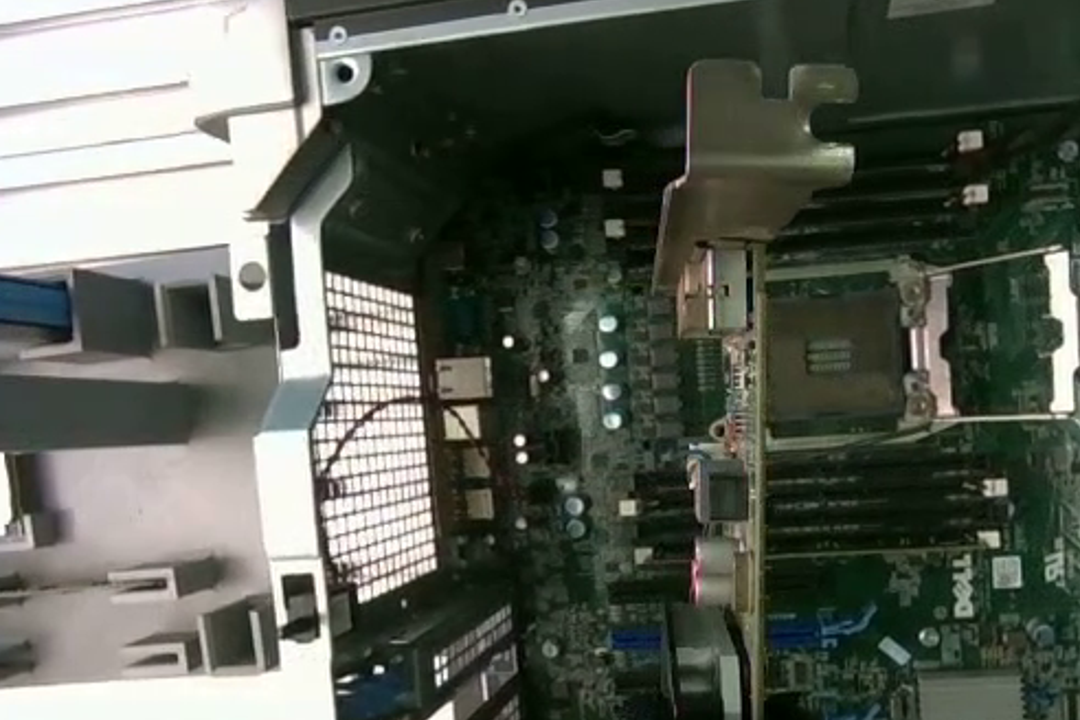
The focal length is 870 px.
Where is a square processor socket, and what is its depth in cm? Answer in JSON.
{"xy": [835, 345], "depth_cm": 36.0}
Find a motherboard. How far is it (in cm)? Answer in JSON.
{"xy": [975, 499], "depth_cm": 35.2}
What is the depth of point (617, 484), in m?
0.38
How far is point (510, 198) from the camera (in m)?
0.38
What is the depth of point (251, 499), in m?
0.42
